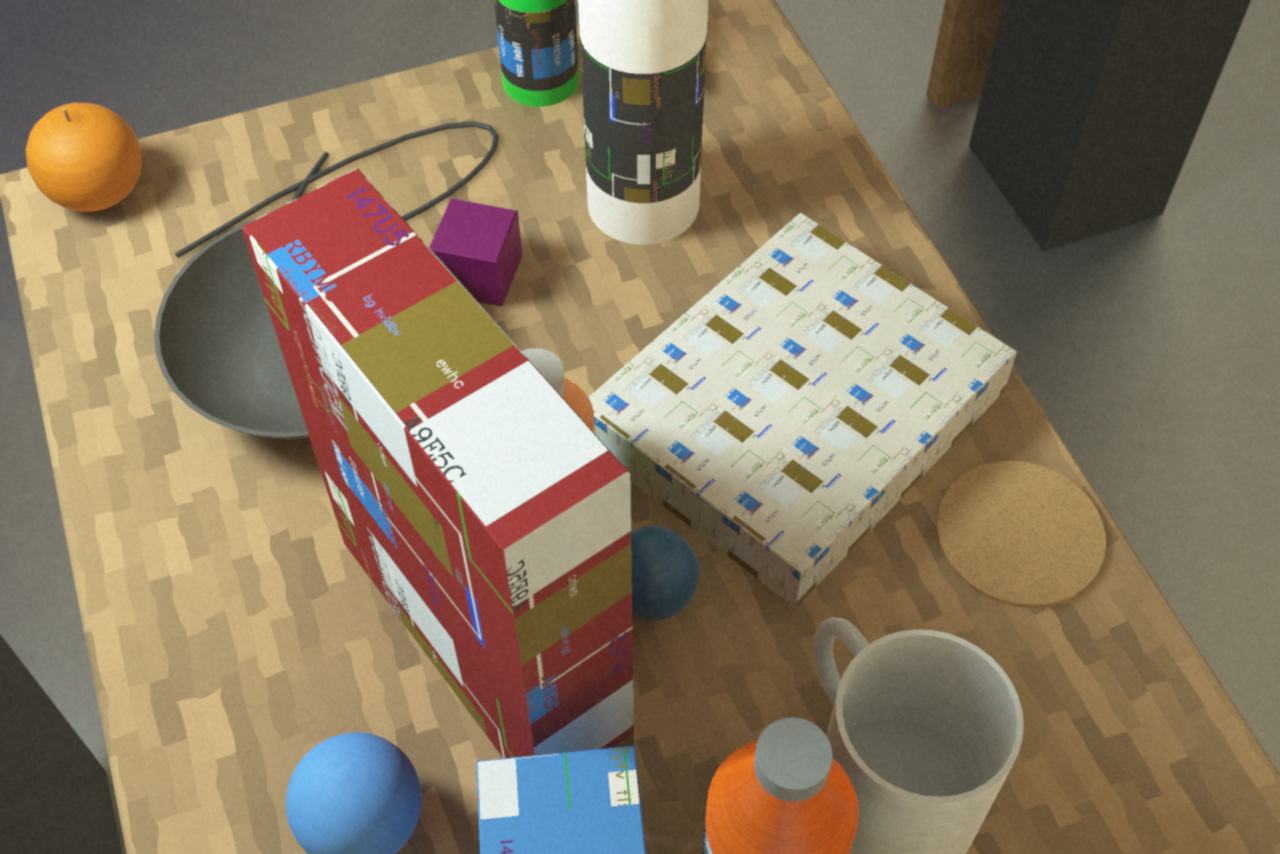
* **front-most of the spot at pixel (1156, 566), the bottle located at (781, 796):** bottle located at (781, 796)
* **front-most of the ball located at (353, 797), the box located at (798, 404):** ball
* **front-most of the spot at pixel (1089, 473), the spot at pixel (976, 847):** spot at pixel (976, 847)
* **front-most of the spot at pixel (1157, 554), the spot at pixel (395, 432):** spot at pixel (395, 432)
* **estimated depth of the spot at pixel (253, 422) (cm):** 91
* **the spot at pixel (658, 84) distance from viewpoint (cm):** 89
